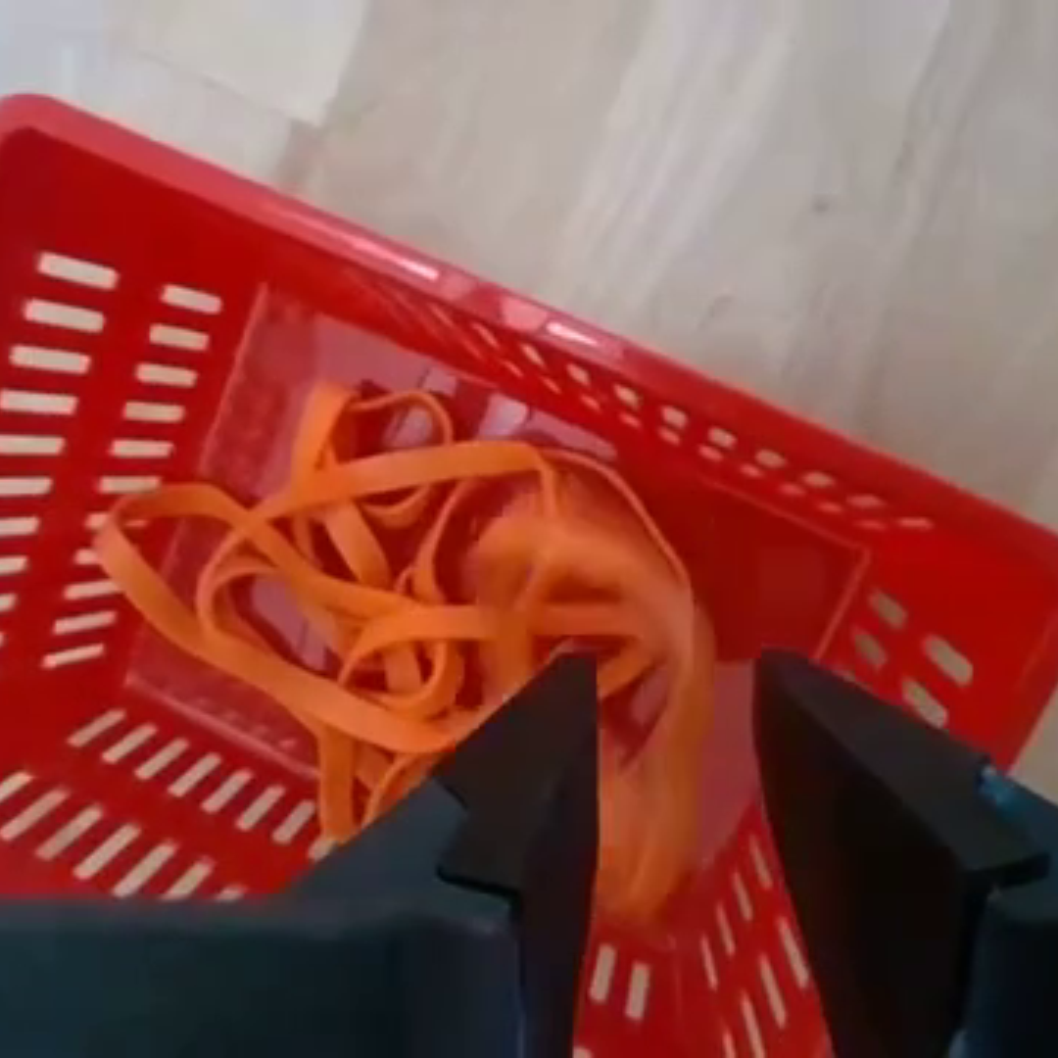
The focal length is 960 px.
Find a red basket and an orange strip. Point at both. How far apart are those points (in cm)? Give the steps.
Red basket: pixel (33, 762), depth ≈ 16.5 cm
Orange strip: pixel (577, 574), depth ≈ 16.4 cm
Gap in the image plane ≈ 10.0 cm
Depth gap = 16.5 − 16.4 = 0.1 cm
Distance = √(gap in the image plane² + depth gap²) = √(10.0² + 0.1²) = 10.0 cm
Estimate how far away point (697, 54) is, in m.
0.16
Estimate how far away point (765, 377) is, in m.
0.17
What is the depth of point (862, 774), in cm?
7.3
